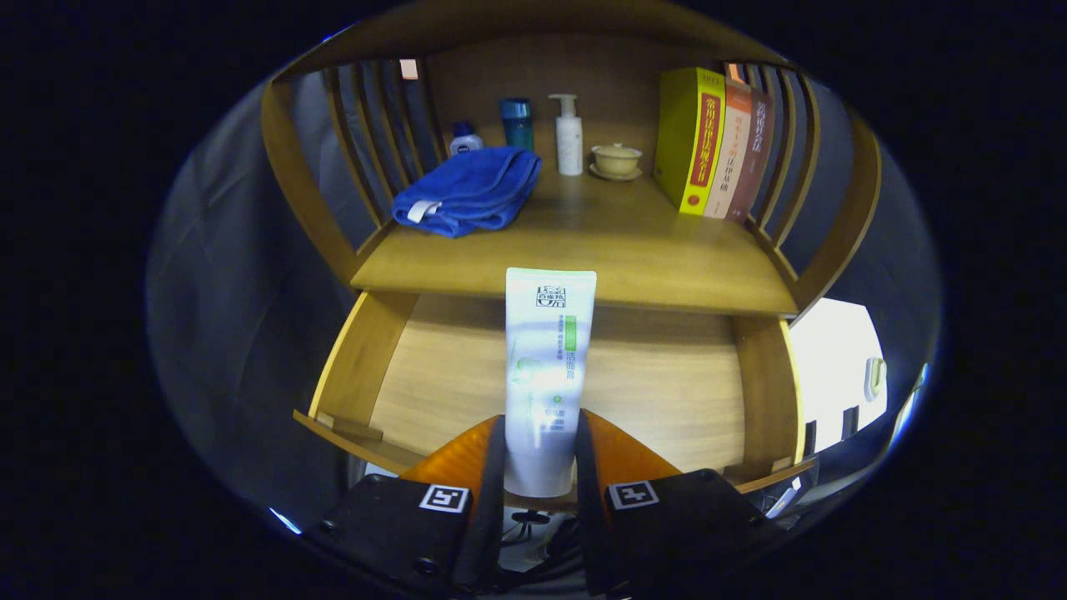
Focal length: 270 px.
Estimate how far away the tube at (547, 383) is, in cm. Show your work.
True span ≈ 3.6 cm
Edges: (506, 381), (584, 385)
Span in the image = √((584 − 506)² + (385 − 381)²) = 78 px
Distance from the camera = focal length × true span / span in the image = 270 × 3.6 / 78 = 12.5 cm
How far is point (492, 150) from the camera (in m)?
0.328
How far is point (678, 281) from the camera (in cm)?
24.7
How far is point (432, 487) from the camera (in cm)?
6.4
